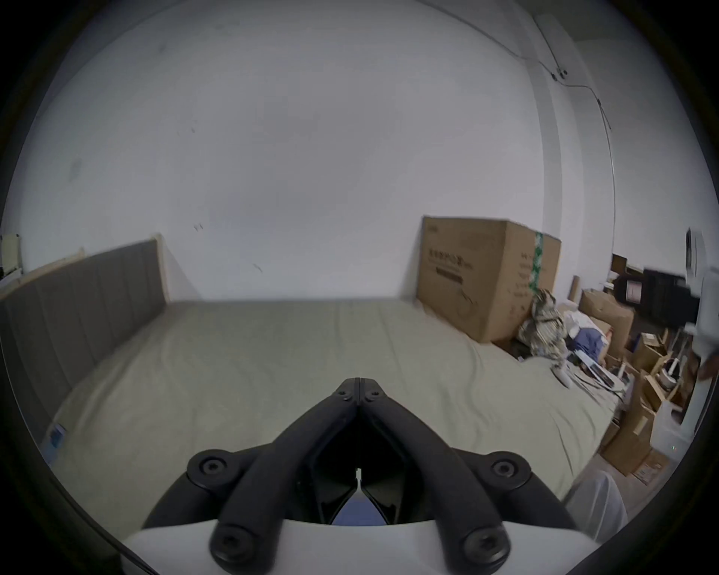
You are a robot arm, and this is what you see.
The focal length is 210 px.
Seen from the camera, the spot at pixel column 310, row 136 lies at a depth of 89.1 cm.
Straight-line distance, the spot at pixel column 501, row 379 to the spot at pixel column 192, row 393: 89.8 cm.
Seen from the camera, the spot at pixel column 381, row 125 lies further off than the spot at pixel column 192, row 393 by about 56.0 cm.
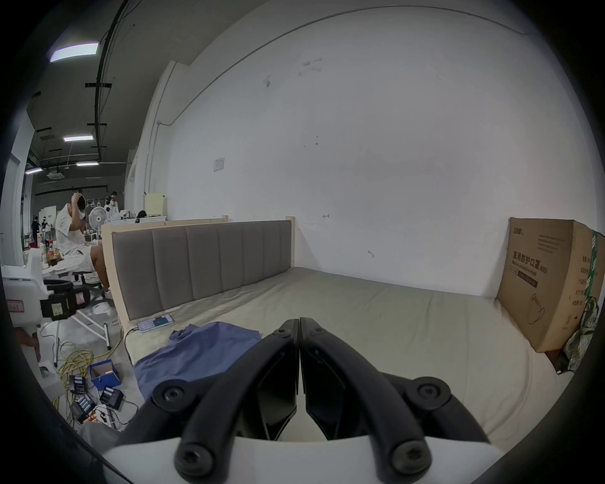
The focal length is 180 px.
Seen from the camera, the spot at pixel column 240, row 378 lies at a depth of 5.1 cm.
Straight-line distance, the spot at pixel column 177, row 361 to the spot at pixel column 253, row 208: 143.3 cm.
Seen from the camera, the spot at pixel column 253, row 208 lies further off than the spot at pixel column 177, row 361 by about 127.2 cm.
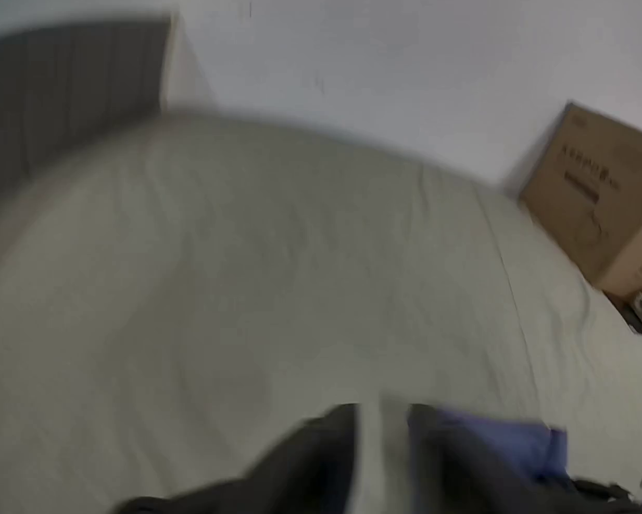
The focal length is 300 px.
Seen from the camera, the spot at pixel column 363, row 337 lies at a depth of 31.9 cm.
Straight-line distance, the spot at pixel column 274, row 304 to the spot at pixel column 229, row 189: 27.3 cm.
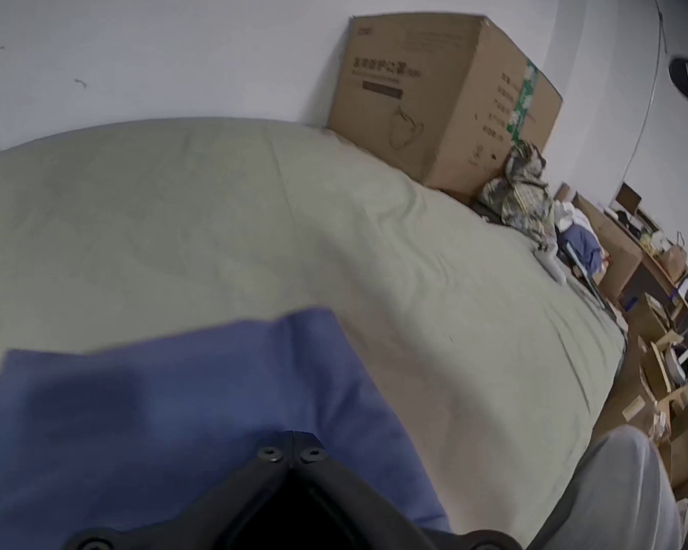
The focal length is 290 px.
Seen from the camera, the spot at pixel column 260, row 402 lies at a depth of 16.1 cm.
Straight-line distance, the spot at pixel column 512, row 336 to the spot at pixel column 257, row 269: 29.8 cm.
